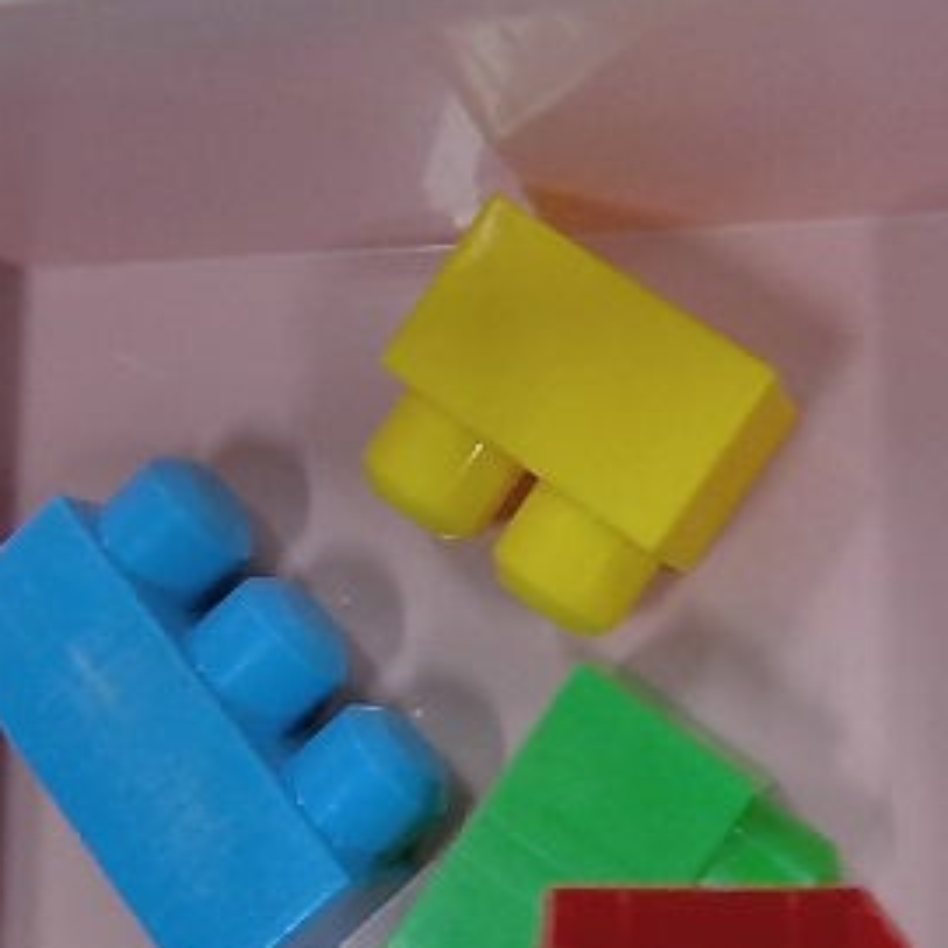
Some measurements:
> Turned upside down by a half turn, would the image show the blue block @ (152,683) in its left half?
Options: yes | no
no
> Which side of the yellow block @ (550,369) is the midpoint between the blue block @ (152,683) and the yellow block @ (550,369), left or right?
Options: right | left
left
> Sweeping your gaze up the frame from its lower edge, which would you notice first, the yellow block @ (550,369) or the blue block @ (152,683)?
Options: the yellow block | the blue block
the blue block
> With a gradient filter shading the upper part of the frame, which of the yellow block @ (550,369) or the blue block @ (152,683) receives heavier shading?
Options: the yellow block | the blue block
the yellow block
